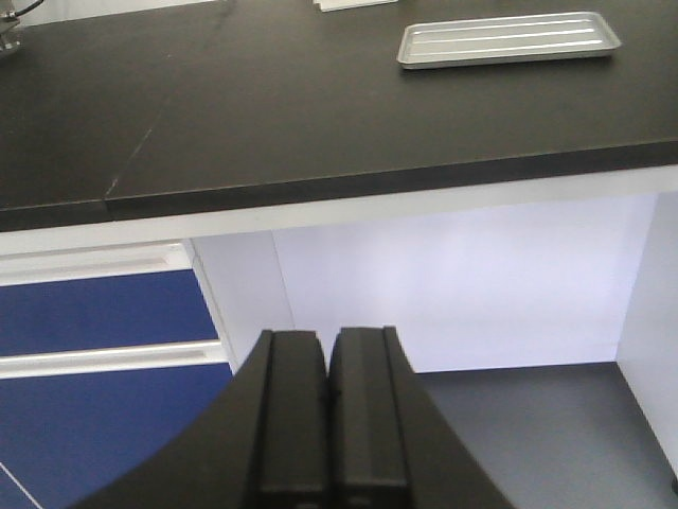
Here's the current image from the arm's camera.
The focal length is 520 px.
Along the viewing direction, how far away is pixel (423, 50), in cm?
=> About 65.0 cm.
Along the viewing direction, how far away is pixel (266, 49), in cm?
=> About 74.5 cm.
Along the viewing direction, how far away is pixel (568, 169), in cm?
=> About 43.7 cm.
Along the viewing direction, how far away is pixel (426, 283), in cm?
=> About 101.8 cm.
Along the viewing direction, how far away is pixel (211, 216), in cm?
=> About 48.2 cm.
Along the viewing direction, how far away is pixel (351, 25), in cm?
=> About 78.3 cm.
